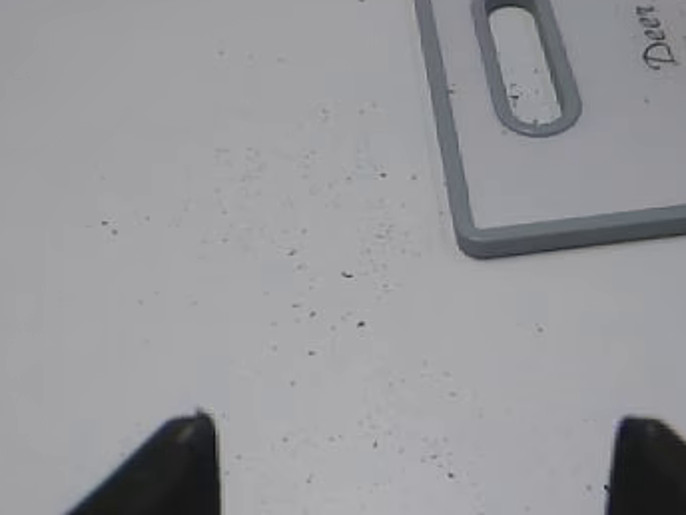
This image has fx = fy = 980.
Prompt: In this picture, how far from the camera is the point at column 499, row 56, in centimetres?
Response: Around 47.8 cm.

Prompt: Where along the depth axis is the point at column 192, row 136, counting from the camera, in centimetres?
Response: It's 47.5 cm away.

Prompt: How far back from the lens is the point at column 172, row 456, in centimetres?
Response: I'd say 10.6 cm.

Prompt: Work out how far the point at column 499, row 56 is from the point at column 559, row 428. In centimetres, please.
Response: That's roughly 19.9 cm.

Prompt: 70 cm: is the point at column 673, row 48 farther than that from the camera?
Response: no

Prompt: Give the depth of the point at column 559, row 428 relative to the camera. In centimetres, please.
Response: About 36.4 cm from the camera.

